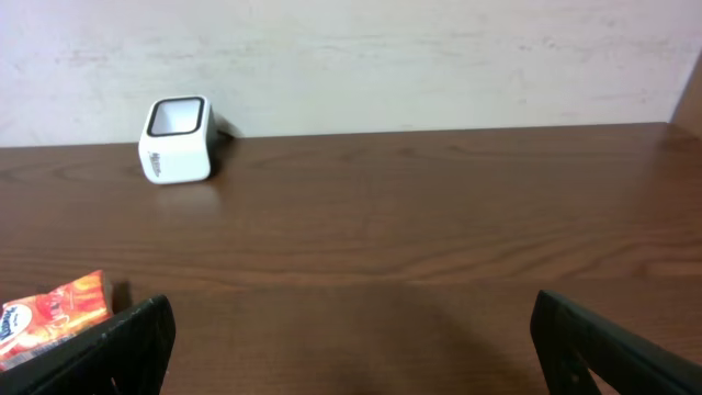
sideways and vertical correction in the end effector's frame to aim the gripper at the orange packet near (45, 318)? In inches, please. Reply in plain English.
The alignment correction needed for the orange packet near (45, 318) in the gripper's frame is 9.1 inches left and 4.9 inches down.
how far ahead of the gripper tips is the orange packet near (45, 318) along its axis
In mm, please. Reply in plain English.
The axial distance from the jaws to the orange packet near (45, 318) is 131 millimetres.
